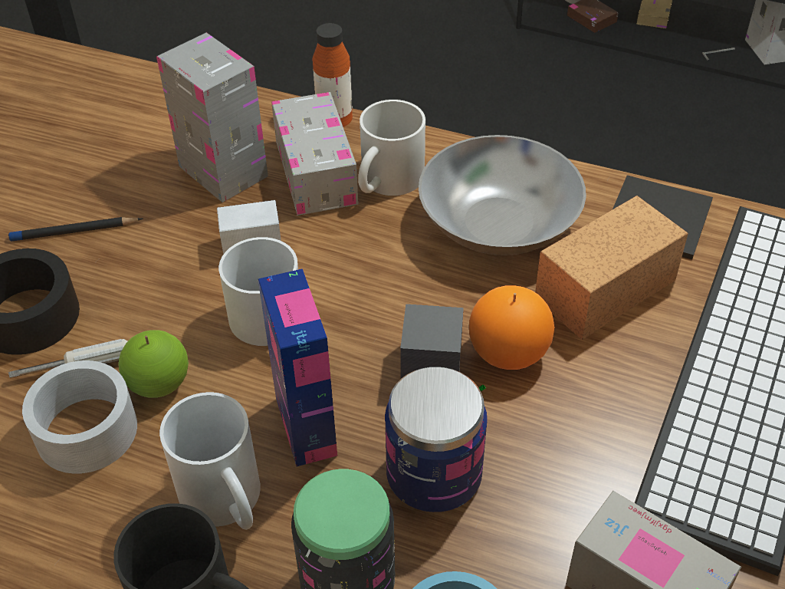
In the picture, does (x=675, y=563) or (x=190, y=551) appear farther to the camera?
(x=190, y=551)

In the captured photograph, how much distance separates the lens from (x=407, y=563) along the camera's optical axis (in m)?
0.916

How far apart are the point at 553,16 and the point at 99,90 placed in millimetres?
1454

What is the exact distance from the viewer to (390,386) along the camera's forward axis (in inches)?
41.16

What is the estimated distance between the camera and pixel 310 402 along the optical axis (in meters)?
0.920

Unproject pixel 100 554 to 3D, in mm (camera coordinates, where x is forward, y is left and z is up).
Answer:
(925, 253, -225)

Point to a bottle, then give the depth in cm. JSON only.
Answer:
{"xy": [333, 69], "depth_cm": 125.3}

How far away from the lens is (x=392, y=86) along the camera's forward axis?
7.829ft

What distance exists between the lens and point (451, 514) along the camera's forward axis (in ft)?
3.108

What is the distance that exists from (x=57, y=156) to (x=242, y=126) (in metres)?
0.261

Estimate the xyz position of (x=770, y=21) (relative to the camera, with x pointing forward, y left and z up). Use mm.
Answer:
(2348, -833, 602)

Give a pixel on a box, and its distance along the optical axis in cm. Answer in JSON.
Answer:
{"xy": [609, 266], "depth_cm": 105.3}

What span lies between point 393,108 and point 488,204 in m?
0.156

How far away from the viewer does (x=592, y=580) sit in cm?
86.6

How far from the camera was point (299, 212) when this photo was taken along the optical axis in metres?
1.208

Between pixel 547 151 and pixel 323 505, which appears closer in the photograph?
pixel 323 505

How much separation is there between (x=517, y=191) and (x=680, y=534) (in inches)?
19.50

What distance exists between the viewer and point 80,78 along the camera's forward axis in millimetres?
1394

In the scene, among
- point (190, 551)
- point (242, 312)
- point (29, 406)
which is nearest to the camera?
point (190, 551)
